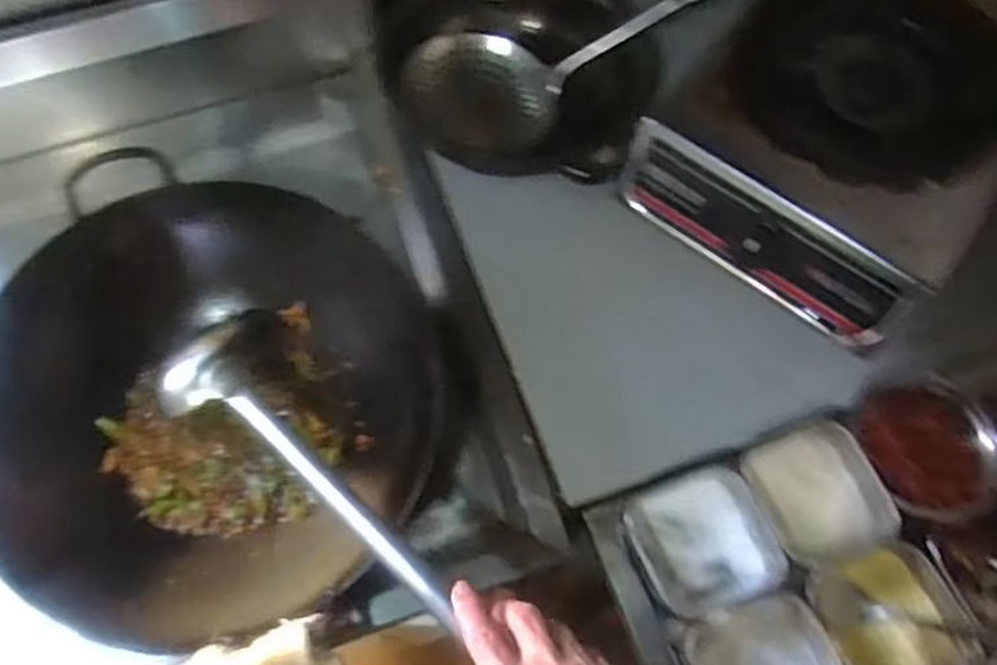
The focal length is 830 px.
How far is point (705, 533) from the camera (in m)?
0.681
